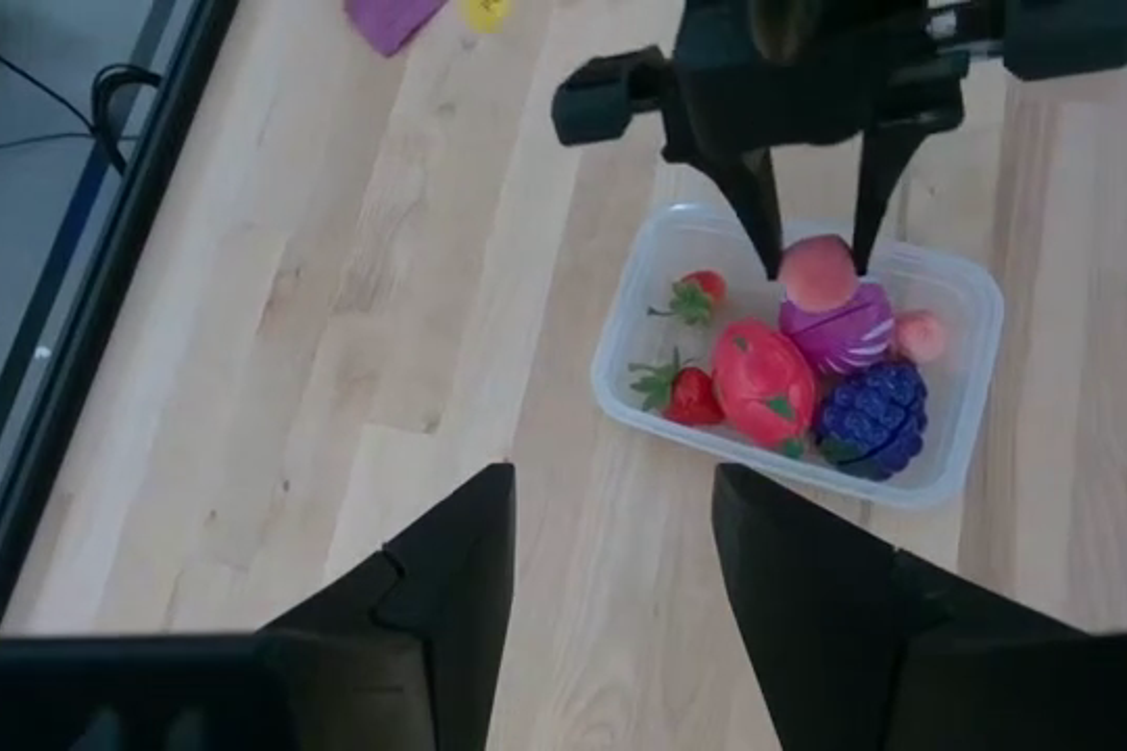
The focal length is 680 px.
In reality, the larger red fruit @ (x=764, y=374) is 5 cm wide.
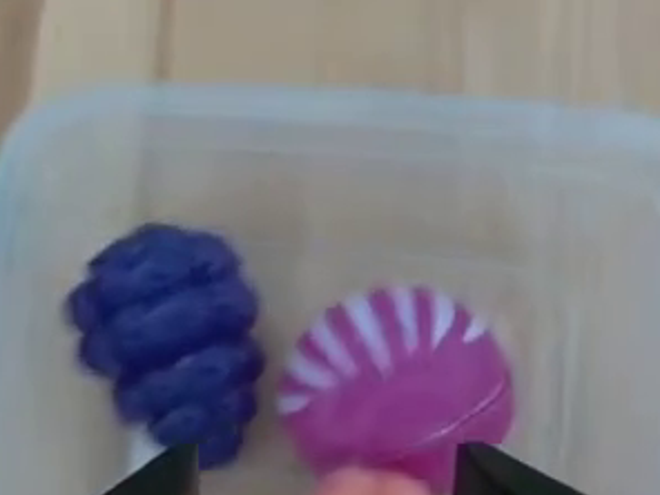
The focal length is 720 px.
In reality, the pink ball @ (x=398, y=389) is 5 cm wide.
